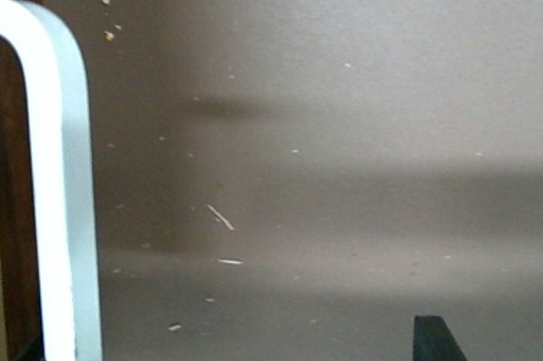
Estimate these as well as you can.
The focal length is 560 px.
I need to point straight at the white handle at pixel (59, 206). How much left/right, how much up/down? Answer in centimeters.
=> 3.8 cm to the left, 4.9 cm up
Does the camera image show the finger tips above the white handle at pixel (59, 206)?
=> No
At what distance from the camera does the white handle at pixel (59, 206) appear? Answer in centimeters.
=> Approx. 11.8 cm
